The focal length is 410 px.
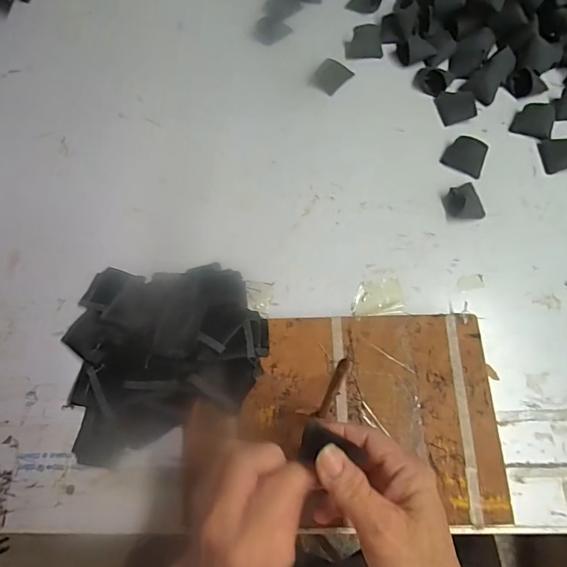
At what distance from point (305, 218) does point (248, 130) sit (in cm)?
13.9

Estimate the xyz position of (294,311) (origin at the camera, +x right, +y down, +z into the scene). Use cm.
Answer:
(1.1, 2.8, 41.3)

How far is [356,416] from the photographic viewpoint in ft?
1.197

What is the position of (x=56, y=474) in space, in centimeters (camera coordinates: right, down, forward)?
(-20.1, 16.9, 36.4)

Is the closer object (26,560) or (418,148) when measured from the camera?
(418,148)

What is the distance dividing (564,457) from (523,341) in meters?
0.104

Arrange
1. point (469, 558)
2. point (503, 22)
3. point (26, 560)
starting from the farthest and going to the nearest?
point (26, 560) > point (503, 22) > point (469, 558)

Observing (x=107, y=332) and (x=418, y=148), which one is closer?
(x=107, y=332)

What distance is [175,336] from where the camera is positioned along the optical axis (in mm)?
360

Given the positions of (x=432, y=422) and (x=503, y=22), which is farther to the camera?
(x=503, y=22)

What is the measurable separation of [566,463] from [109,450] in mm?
403

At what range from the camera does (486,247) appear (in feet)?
1.432

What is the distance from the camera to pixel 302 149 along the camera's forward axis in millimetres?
480

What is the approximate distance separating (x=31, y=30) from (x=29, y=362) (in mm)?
463

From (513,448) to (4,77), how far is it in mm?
723

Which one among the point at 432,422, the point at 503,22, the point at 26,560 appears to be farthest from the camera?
the point at 26,560

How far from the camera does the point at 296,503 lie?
255 mm

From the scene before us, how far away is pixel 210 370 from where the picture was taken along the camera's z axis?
35.5 cm

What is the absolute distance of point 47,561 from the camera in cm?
104.8

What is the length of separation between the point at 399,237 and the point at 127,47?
43.6cm

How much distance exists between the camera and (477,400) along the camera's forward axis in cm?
36.7

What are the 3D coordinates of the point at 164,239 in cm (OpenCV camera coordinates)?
(-12.9, -4.8, 44.4)

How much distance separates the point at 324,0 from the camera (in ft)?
1.843
